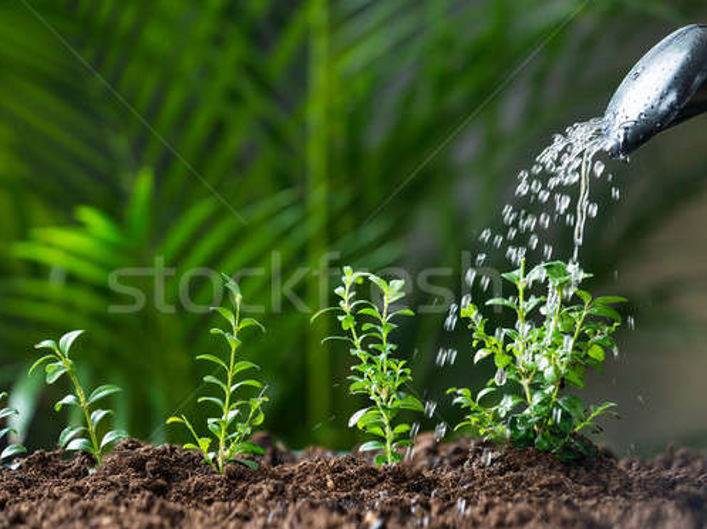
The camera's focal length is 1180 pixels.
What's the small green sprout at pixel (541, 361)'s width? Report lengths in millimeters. About 111 millimeters.
